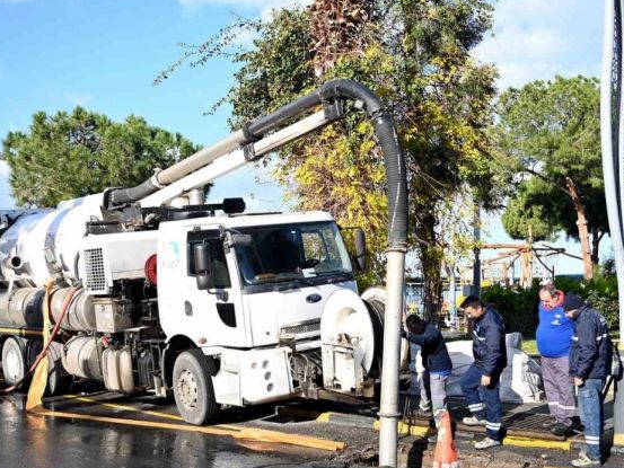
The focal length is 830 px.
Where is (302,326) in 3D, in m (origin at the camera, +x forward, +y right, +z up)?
(9.90, -0.11, -1.10)

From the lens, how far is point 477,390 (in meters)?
9.21

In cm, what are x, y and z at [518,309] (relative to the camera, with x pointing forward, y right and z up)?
(2148, 529, -194)

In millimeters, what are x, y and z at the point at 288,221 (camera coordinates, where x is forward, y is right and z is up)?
(10511, -301, 157)

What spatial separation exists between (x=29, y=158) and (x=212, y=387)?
24.7 meters

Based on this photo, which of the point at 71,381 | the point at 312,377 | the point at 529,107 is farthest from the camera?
the point at 529,107

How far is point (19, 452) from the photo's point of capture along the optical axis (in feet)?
30.8

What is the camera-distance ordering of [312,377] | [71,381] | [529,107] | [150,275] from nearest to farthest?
[312,377] → [150,275] → [71,381] → [529,107]

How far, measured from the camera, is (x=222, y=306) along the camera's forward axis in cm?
997

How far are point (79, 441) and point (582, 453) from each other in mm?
5770

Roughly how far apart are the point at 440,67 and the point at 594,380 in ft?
30.9

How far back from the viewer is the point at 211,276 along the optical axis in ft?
32.4

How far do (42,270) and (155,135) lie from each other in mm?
19156

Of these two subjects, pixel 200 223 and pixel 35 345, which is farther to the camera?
pixel 35 345

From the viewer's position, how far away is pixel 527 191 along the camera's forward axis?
100 ft

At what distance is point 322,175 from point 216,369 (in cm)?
565

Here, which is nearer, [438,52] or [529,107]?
[438,52]

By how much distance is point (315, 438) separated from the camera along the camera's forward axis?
9.41 metres

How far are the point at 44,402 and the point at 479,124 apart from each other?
10.2 metres

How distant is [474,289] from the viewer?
17896 mm

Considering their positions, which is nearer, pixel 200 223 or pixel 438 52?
pixel 200 223

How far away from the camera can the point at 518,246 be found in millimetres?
33111

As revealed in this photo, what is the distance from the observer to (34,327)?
47.0 ft
